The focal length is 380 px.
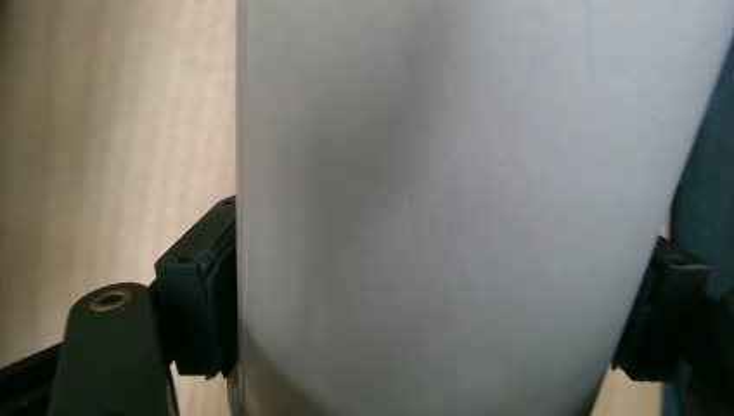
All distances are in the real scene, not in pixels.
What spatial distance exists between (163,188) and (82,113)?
0.037m

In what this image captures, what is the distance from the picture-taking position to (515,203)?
0.048 m

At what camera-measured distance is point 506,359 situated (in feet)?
0.175

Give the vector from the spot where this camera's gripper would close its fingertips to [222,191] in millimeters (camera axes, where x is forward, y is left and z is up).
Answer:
(20, 61, 12)

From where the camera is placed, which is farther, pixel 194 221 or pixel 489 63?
pixel 194 221

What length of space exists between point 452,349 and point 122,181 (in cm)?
12.4

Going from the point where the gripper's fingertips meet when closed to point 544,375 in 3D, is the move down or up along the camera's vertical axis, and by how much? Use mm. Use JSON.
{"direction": "down", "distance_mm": 18}

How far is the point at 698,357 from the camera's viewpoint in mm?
57

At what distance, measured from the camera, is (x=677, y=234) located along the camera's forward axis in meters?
0.179

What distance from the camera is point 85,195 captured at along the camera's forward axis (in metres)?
0.124

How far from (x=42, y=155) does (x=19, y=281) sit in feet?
0.136

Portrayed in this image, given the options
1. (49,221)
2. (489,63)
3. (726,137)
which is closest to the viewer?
(489,63)

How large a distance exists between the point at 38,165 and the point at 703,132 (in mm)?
265

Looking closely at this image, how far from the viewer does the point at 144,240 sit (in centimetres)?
12.6

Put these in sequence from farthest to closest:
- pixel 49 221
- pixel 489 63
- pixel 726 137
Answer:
pixel 726 137 > pixel 49 221 > pixel 489 63

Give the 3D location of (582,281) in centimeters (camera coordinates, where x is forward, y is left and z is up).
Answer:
(5.1, -3.0, -1.0)

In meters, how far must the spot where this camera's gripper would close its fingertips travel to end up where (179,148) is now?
0.083

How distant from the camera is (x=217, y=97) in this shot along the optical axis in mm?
134

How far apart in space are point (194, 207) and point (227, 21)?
0.069 meters

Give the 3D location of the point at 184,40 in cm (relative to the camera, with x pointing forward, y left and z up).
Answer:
(13.4, 6.5, 6.0)

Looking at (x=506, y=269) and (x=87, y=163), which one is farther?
(x=87, y=163)

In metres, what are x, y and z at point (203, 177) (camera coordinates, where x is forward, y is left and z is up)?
(0.131, 0.057, 0.010)

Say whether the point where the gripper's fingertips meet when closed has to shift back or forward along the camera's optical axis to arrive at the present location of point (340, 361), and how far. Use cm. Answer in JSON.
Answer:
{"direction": "back", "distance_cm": 5.7}

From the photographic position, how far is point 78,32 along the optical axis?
128 mm

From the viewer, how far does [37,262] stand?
4.72 inches

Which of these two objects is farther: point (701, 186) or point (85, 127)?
point (701, 186)

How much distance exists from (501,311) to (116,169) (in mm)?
131
